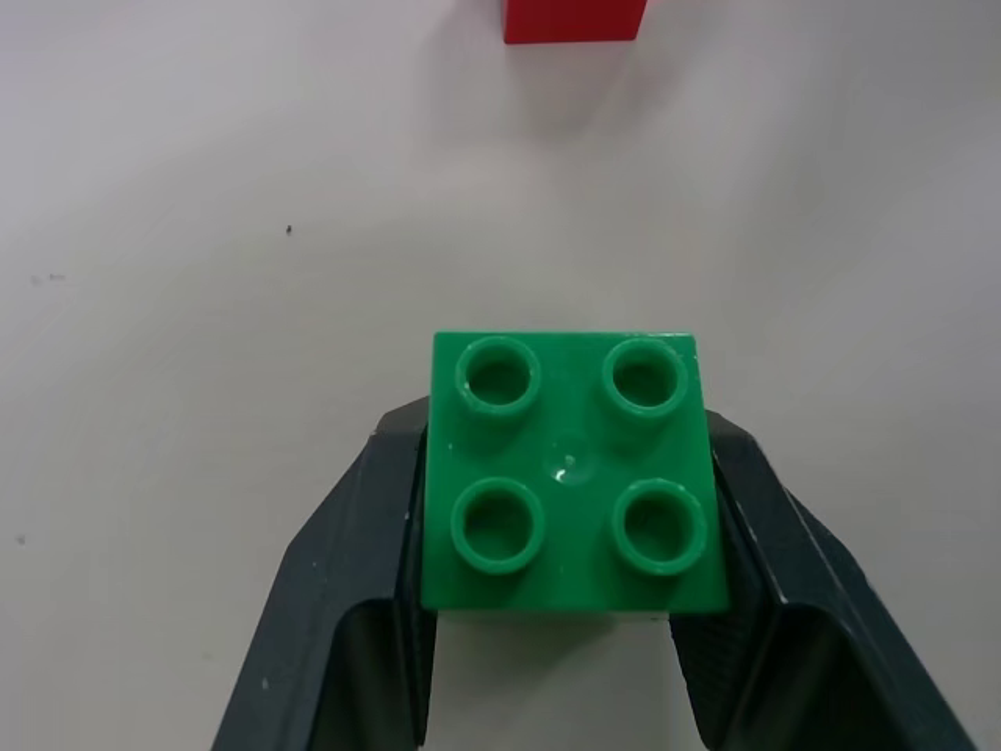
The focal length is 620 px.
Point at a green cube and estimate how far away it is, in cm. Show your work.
Location: (573, 470)
Edge pixels: (426, 469), (712, 474)
Apparent size = √((712 − 426)² + (474 − 469)²) = 286 px
True size ≈ 3.3 cm
Depth = focal length × true size ÷ apparent size = 620 × 3.3 ÷ 286 = 7.2 cm
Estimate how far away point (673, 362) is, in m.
0.073
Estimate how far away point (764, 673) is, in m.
0.064
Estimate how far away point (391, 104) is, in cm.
13.9
